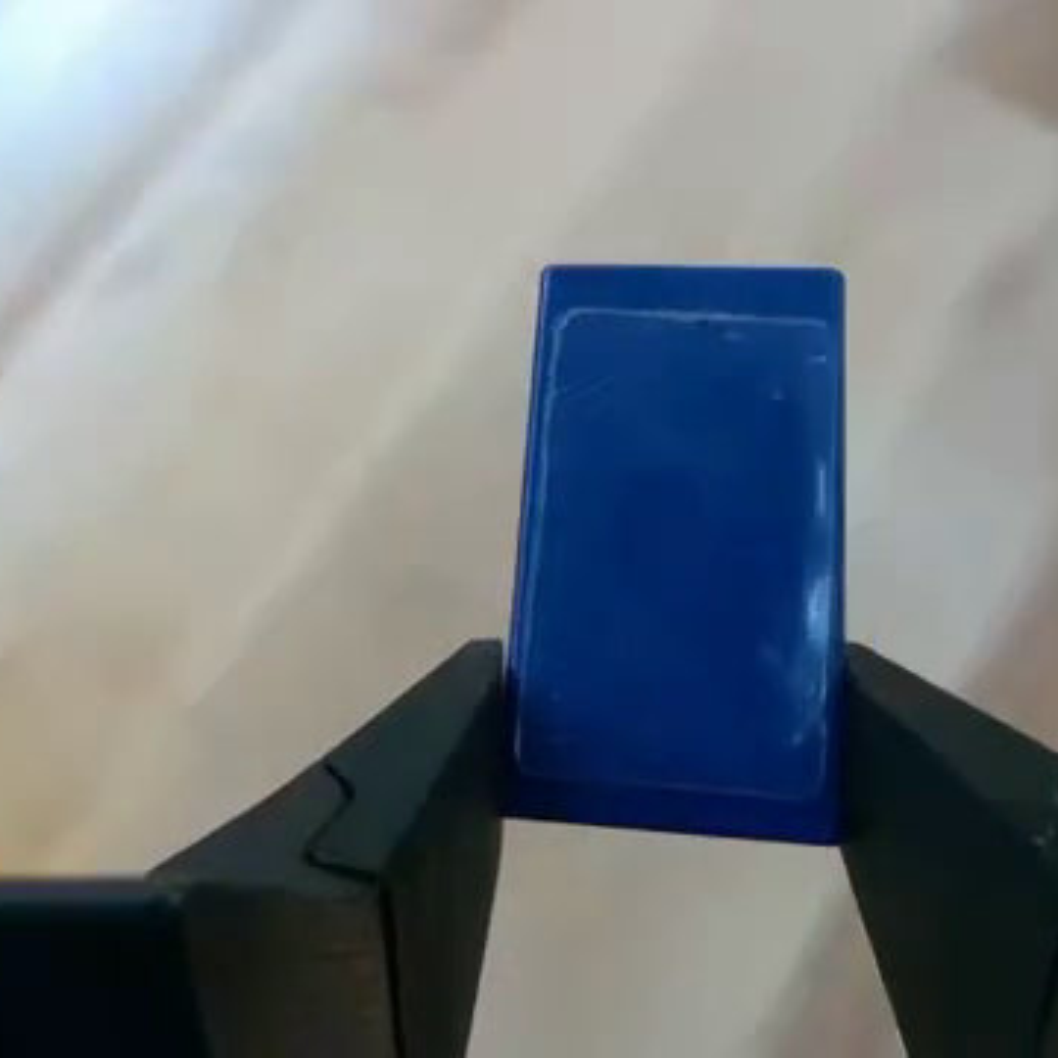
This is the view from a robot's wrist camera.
Teleop here, how wide is the blue block so I can set the jaws?
roughly 0.033 m
How long would the blue block be if I held it up to a ruler?
roughly 0.059 m
